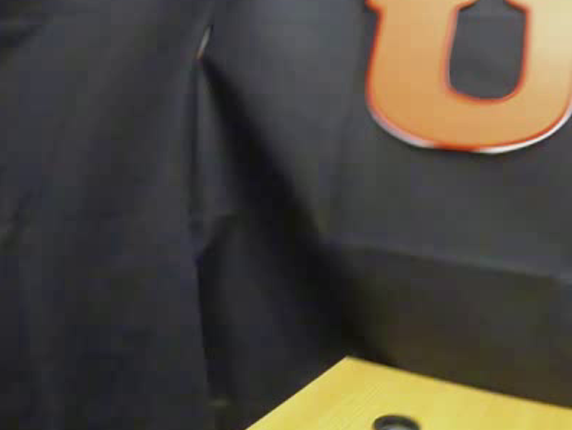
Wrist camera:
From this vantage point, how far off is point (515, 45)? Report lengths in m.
0.473 meters.
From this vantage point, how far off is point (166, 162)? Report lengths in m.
0.574 meters.
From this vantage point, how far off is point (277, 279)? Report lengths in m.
0.621 meters.
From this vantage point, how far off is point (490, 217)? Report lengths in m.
0.477 meters.
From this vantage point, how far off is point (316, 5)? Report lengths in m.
0.588 meters.
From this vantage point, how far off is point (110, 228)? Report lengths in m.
0.534 meters.
